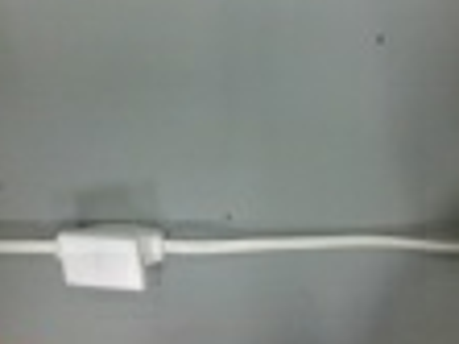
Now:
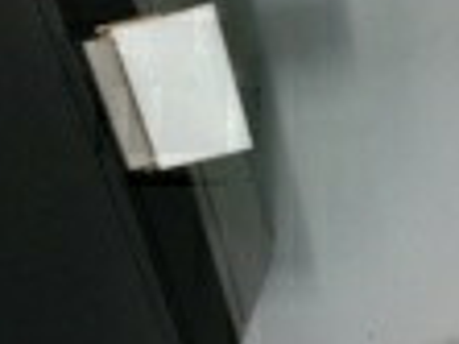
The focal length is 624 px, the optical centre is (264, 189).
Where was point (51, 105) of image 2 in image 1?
out of view
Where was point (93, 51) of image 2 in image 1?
out of view
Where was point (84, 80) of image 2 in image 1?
out of view
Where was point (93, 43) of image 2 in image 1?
out of view
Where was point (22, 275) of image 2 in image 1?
out of view
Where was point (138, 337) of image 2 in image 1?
out of view
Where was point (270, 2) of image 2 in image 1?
out of view
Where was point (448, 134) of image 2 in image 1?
out of view
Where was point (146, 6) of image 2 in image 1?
out of view
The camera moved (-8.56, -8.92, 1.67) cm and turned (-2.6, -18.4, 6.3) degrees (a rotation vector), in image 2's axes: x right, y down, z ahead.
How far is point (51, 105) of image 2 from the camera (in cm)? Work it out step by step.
In image 1: out of view, so can't triangulate
Depth by eye ≈ 19.3 cm
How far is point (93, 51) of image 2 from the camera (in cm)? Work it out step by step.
In image 1: out of view, so can't triangulate
Depth by eye ≈ 18.7 cm
